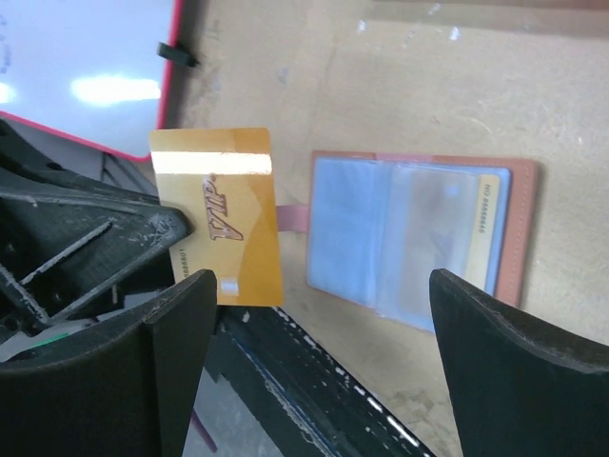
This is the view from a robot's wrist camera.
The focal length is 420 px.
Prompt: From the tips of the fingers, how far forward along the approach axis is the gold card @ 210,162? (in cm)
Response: 5.2

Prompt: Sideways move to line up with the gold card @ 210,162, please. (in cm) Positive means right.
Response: -4.7

